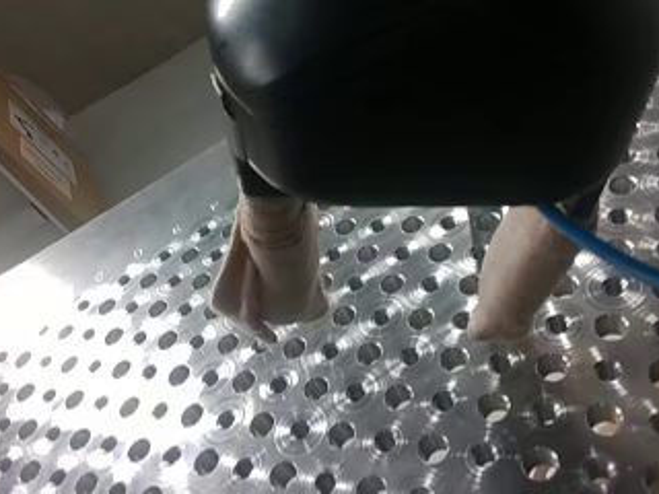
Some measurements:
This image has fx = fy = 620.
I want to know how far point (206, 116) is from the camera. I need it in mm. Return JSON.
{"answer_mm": 1868}
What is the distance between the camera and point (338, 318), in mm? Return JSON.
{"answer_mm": 215}
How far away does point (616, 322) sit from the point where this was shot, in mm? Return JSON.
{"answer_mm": 172}
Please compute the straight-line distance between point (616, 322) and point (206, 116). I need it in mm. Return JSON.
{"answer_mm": 1797}
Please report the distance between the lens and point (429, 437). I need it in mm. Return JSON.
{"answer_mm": 170}
